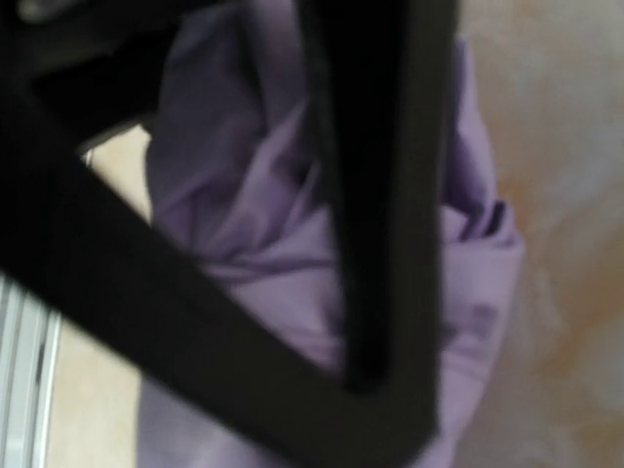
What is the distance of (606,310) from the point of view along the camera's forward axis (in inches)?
3.54

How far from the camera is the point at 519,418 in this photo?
9.5cm

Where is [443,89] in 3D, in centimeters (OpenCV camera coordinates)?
(1.5, -1.6, 5.3)

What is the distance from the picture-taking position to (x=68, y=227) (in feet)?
0.11

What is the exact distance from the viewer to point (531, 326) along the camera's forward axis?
0.10m

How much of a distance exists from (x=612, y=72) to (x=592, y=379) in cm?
6.7

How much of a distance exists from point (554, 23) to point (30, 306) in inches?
9.37

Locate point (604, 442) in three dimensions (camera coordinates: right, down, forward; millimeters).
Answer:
(58, 41, 84)

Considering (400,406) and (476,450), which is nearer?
(400,406)

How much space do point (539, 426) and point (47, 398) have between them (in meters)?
0.20

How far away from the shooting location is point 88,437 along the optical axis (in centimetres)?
17.5

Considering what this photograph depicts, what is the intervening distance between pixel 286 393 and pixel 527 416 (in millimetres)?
70

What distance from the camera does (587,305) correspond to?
0.09m

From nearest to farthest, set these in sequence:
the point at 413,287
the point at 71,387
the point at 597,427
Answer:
the point at 413,287 < the point at 597,427 < the point at 71,387

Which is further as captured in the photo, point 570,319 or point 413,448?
point 570,319

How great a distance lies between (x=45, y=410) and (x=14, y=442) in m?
0.04

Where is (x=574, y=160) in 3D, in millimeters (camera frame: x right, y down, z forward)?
(58, -16, 100)

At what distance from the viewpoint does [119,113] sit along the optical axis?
3.93 inches

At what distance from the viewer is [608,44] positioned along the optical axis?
0.10 metres

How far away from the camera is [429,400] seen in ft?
0.20

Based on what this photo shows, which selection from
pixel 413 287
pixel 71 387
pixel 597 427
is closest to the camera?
pixel 413 287

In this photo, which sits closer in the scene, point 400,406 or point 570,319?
point 400,406
